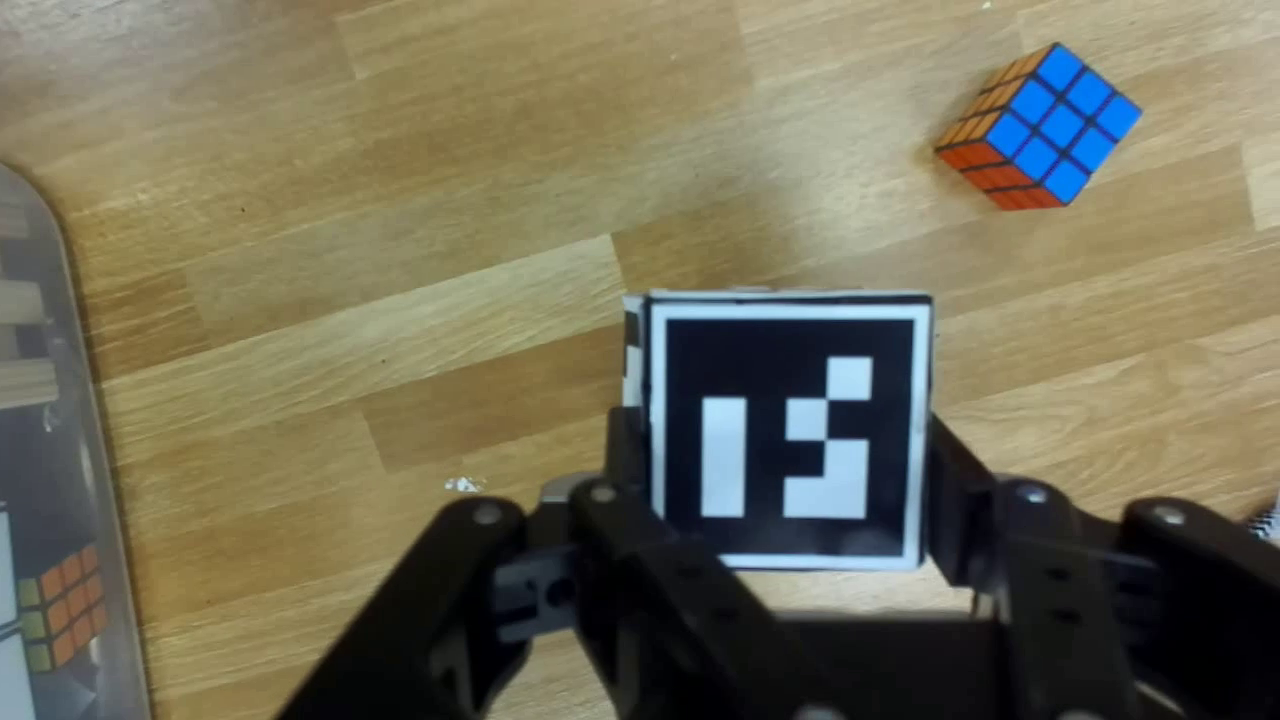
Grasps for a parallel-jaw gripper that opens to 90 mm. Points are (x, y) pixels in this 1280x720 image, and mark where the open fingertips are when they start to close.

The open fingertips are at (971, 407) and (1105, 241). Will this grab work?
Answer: No

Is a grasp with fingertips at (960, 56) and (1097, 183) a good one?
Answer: Yes

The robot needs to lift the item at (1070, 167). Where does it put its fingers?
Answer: [[942, 80], [1083, 195]]

